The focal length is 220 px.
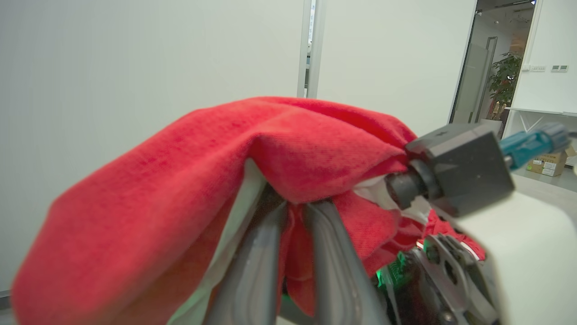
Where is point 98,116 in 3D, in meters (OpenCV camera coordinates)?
(-0.497, -0.100, 0.552)

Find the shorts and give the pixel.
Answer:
[203,158]

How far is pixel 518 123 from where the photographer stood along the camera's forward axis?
2.864m

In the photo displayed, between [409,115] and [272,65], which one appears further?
[409,115]

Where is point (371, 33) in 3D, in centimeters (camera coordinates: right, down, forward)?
(32.1, -47.8, 86.2)

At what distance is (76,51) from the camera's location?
1.625 ft

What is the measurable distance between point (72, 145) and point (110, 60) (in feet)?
0.785

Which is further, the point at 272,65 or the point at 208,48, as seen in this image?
the point at 272,65

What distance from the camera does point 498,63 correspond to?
3685 millimetres

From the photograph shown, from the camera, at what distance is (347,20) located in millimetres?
804

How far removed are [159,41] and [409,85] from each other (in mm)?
1023

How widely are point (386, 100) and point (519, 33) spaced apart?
14.982ft

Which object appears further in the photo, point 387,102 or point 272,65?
point 387,102

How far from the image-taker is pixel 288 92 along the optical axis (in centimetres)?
78.5

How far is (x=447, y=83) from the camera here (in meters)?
1.151

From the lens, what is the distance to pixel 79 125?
539mm

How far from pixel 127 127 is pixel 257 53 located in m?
0.435

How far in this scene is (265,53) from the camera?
2.325 ft
